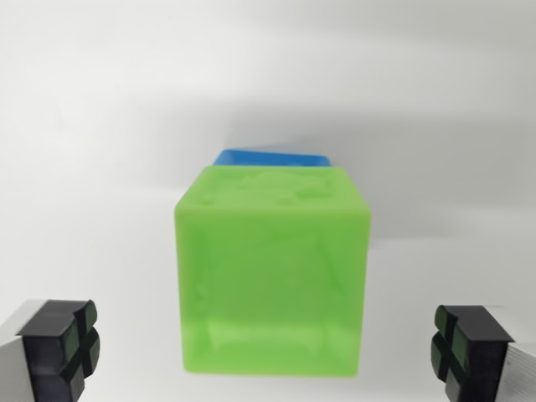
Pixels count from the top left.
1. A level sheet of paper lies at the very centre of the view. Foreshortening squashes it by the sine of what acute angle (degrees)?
73
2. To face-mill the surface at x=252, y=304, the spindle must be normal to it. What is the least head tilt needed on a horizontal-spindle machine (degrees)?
87
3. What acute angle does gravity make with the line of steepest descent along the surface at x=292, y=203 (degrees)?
1
